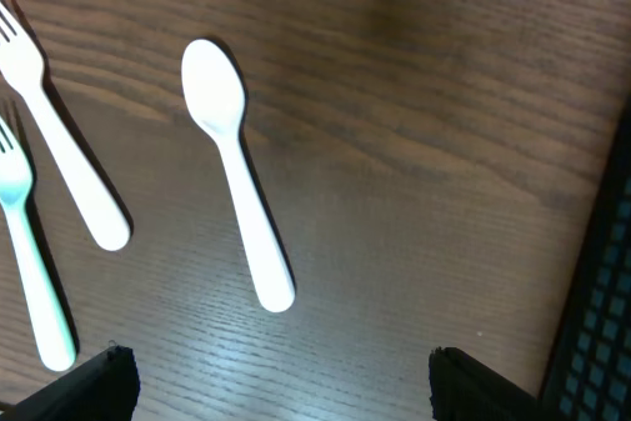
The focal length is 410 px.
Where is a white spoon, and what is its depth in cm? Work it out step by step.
Location: (210, 80)
Edges: (200, 40), (269, 310)
Size in pixels = √((269 − 200)² + (310 − 40)²) = 279 px
Physical size ≈ 16.0 cm
Depth = focal length × physical size ÷ size in pixels = 410 × 16.0 ÷ 279 = 23.5 cm
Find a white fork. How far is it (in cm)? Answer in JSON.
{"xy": [8, 41], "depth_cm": 23.6}
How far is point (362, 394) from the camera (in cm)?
25.1
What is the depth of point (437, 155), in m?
0.24
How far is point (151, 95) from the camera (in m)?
0.24
